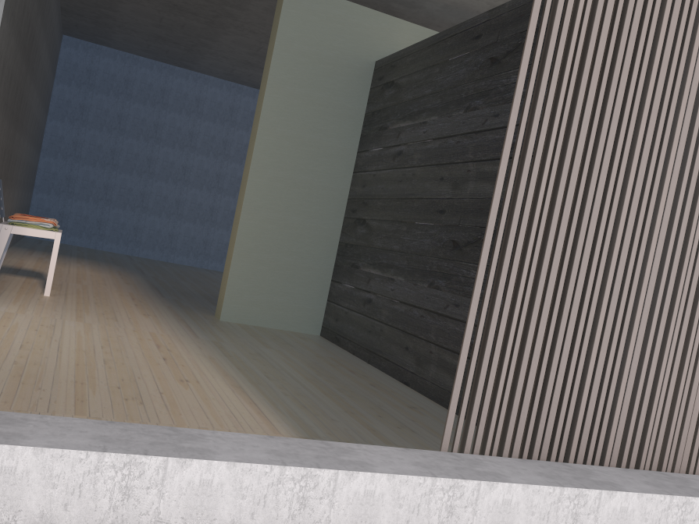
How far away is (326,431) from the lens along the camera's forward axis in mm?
2614

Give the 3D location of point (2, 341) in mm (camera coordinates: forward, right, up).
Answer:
(2984, -1507, -348)

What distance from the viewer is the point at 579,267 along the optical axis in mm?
1809

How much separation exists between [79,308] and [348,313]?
1.79 metres

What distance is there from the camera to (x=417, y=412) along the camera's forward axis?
327cm

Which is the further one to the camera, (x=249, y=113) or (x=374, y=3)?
(x=249, y=113)

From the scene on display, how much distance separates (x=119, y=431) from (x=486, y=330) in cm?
90

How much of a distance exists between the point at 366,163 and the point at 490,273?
3488mm

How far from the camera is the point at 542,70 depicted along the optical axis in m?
1.71

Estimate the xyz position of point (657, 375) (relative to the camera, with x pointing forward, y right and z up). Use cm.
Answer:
(193, 85, -31)

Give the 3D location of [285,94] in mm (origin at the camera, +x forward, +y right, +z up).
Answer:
(5067, -469, 1225)

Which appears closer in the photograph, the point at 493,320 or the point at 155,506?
the point at 155,506

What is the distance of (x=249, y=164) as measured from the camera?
16.6 feet

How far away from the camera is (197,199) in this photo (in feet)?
33.1

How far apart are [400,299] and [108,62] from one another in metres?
7.05

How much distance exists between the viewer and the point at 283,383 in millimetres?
3323

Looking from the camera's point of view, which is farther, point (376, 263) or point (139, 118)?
point (139, 118)

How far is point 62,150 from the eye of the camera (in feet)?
30.7

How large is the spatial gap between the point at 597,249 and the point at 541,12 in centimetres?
199

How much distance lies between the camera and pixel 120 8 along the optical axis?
7.46m

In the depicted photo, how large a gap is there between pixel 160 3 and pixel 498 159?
4.89 m

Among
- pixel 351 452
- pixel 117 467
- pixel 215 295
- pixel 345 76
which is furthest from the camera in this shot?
pixel 215 295

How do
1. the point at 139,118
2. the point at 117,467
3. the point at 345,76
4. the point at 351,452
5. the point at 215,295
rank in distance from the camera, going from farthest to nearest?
1. the point at 139,118
2. the point at 215,295
3. the point at 345,76
4. the point at 351,452
5. the point at 117,467
